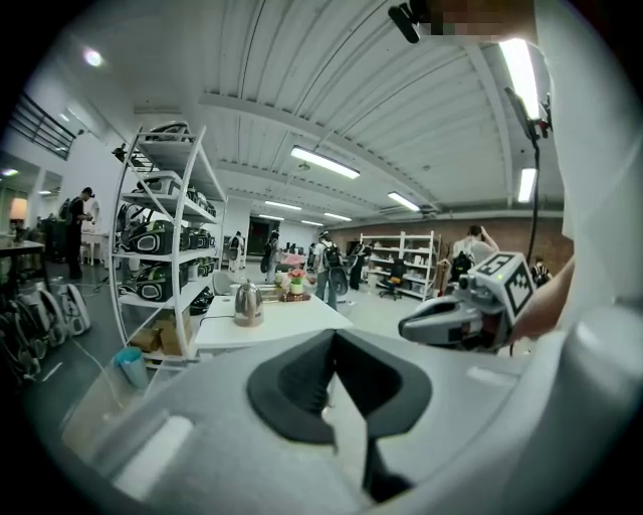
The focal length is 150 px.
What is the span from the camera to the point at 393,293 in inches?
168.97

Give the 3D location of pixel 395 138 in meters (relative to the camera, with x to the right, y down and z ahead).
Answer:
(0.997, -1.776, 1.817)

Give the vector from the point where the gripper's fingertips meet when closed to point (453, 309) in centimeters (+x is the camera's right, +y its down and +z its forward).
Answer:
(17.5, 2.4, 6.8)

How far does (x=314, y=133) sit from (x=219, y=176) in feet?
11.23

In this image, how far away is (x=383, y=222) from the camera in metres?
5.46

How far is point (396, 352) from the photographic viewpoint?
67 millimetres

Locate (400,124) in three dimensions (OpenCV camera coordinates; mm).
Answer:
(959, -1777, 1525)

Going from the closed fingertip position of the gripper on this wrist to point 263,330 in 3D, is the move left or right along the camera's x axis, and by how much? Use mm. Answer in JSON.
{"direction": "left", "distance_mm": 328}

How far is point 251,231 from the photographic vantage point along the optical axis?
516.0 centimetres

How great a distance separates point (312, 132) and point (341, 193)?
2.66 m

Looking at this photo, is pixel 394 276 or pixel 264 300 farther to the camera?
pixel 394 276

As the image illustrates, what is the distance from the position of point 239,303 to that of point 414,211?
203.14 inches

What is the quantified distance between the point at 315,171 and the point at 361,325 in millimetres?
3353

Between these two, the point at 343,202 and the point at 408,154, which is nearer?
the point at 408,154

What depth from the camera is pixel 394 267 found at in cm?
448.5

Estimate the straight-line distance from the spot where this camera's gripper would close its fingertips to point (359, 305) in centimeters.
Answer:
346.6

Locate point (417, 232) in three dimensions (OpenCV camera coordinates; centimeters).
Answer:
(291.4, -78.4, 453.2)

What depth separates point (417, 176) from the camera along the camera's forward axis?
106.69 inches

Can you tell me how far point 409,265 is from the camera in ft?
13.90

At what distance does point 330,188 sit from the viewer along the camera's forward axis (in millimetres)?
4094

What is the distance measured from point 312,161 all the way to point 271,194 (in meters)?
3.29

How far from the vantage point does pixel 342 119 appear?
1.62 metres

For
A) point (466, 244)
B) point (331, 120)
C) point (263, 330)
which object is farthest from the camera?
point (331, 120)

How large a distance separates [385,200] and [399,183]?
5.303 ft

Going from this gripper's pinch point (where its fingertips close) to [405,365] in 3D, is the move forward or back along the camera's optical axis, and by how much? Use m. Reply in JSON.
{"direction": "back", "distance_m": 0.055}

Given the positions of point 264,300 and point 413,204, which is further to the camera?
point 413,204

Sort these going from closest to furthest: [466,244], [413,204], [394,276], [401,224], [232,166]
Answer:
1. [466,244]
2. [232,166]
3. [413,204]
4. [394,276]
5. [401,224]
